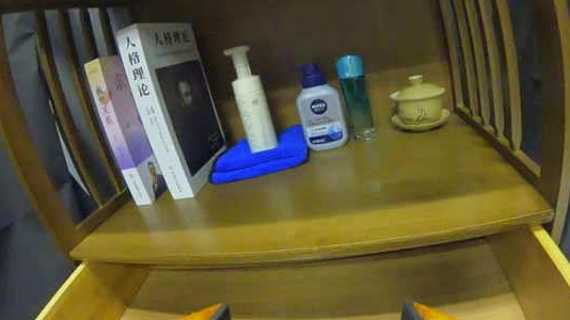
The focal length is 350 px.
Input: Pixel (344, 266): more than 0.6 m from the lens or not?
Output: No
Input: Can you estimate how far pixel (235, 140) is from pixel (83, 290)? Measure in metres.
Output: 0.39 m
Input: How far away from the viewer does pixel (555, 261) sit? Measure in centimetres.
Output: 19 cm
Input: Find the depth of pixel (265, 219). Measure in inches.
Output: 14 in
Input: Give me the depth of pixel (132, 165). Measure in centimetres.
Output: 45 cm
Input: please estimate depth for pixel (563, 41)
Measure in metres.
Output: 0.17 m
